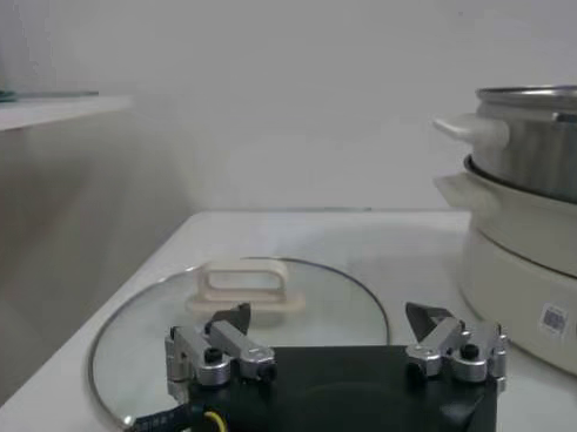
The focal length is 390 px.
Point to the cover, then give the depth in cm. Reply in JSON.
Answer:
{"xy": [329, 311], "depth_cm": 39.8}

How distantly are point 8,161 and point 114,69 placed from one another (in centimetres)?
27.2

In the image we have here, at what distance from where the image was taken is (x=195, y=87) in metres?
0.657

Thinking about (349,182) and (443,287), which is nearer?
(443,287)

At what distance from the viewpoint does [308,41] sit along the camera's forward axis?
24.27 inches

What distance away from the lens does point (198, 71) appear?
64.7 centimetres

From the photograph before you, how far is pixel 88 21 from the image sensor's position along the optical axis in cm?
63.9

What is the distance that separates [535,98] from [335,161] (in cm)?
41.2

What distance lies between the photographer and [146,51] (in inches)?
25.39

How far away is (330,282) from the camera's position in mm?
454

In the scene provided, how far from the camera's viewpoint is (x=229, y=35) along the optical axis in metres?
0.625

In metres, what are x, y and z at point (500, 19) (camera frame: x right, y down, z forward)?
(0.327, -0.303, 0.576)

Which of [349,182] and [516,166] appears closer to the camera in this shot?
[516,166]

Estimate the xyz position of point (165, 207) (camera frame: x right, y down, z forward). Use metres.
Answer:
(-0.229, -0.016, 0.732)

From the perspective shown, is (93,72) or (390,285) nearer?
(390,285)

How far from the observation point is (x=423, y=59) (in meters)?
0.608

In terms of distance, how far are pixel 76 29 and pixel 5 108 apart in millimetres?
331

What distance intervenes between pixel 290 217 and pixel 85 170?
387mm
